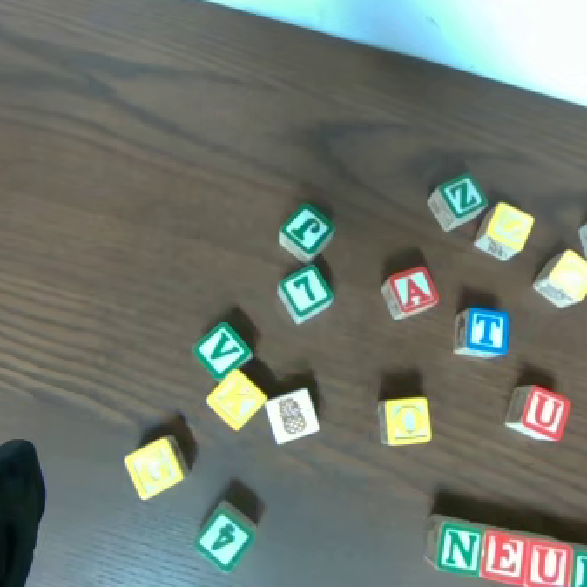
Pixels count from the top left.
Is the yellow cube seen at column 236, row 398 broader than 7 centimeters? No.
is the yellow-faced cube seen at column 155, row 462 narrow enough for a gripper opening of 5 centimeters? Yes.
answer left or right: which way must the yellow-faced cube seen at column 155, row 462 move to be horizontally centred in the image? Right.
